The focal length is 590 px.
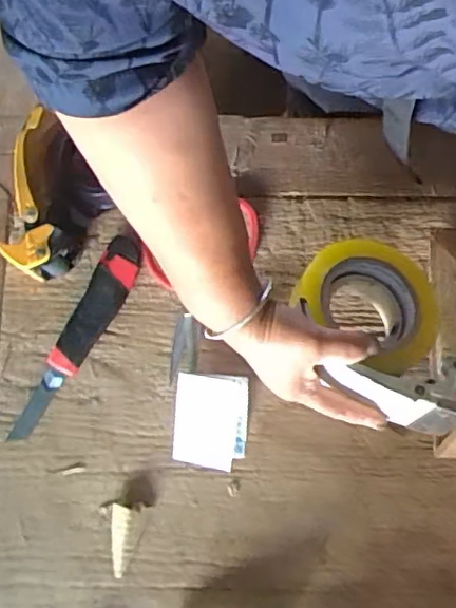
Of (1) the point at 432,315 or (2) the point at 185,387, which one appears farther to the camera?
(2) the point at 185,387

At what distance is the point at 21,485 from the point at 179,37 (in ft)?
1.341

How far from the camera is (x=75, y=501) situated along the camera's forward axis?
54.5cm

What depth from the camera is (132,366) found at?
0.568m

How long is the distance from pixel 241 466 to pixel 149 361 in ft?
0.425

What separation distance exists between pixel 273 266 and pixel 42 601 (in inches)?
14.33

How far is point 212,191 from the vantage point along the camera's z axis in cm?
39.8

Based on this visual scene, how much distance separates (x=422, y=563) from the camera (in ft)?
1.764

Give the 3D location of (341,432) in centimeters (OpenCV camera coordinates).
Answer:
(10.7, 12.0, 55.9)

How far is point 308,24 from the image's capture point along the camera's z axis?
0.237m

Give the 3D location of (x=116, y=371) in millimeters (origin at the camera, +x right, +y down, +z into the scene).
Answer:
(-104, 63, 565)

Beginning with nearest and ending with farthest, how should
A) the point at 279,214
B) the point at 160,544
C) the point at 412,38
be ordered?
1. the point at 412,38
2. the point at 160,544
3. the point at 279,214

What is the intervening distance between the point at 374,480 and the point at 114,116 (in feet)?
1.303

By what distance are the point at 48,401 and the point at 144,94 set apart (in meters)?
0.314

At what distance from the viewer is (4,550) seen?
0.537 m

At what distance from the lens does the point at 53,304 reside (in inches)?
22.54

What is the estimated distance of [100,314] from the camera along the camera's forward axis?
0.560 meters

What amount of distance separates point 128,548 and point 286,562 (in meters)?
0.141

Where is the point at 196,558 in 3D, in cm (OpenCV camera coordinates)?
(-2.7, 22.7, 53.9)

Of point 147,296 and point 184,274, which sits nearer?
point 184,274

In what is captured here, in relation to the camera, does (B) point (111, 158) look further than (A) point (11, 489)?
No

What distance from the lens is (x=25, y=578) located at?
53.4 centimetres

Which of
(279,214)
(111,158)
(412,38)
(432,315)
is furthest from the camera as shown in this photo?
(279,214)
